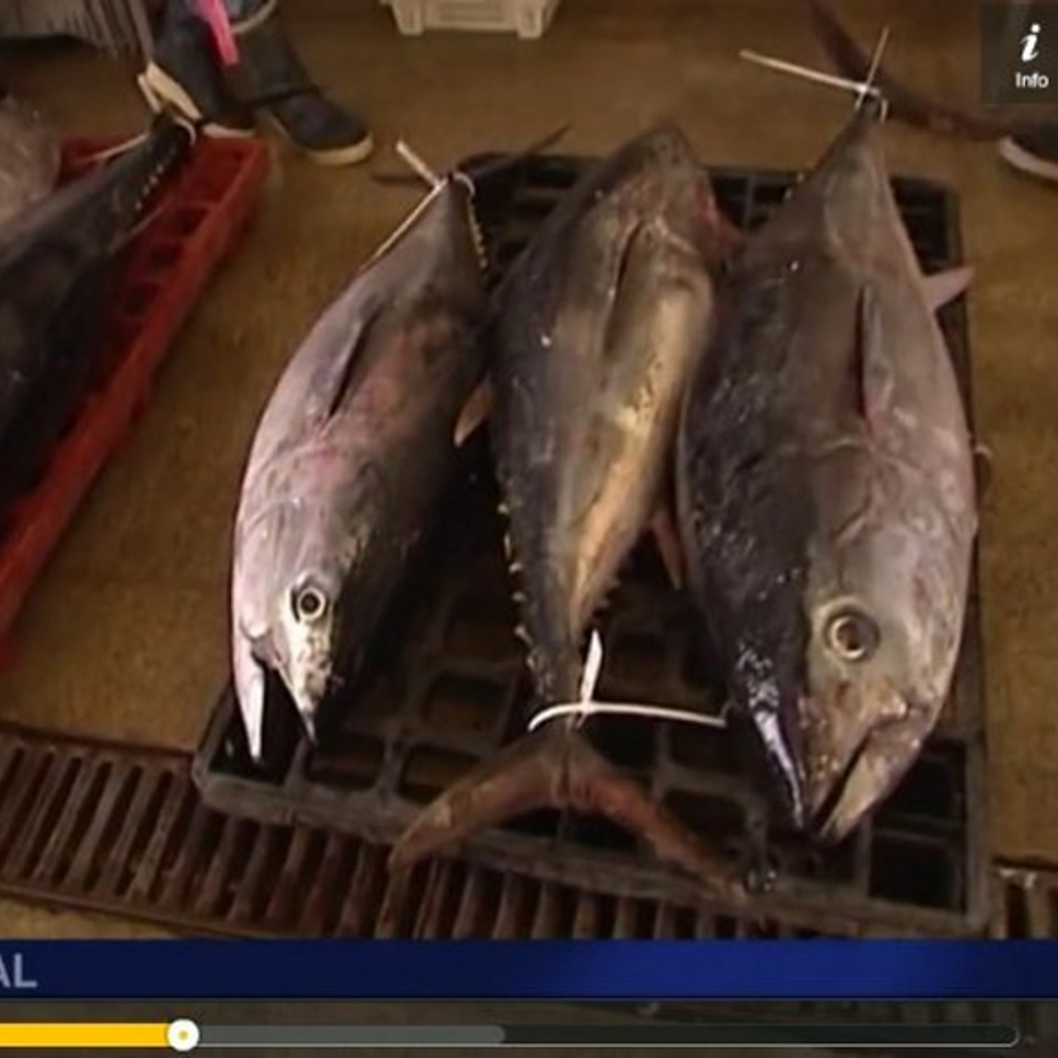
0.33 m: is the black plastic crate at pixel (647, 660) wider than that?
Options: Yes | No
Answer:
Yes
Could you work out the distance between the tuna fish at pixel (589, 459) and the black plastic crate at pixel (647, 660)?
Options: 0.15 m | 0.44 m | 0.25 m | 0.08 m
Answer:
0.25 m
